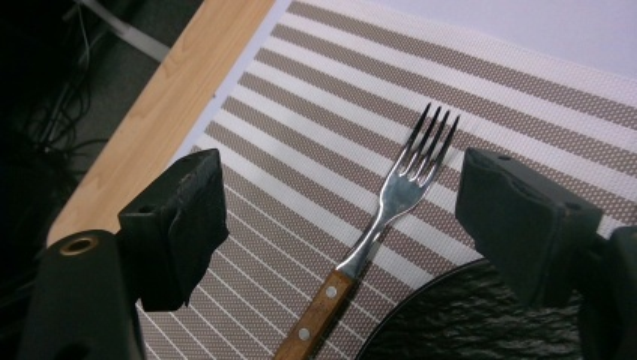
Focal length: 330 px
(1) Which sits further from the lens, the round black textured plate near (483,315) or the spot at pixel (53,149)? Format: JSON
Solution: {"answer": "spot at pixel (53,149)"}
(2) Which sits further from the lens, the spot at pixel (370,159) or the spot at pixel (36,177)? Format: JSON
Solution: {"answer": "spot at pixel (36,177)"}
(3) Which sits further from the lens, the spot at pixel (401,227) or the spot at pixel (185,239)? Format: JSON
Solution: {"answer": "spot at pixel (401,227)"}
